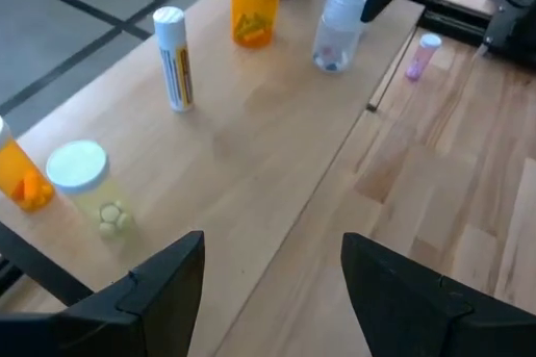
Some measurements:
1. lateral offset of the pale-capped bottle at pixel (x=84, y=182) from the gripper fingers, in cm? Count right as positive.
-8.3
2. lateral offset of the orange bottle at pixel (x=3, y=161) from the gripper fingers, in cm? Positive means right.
-13.5
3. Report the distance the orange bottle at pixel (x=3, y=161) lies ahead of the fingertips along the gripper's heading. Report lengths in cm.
6.8
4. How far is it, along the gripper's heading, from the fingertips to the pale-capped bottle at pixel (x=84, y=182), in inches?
1.7
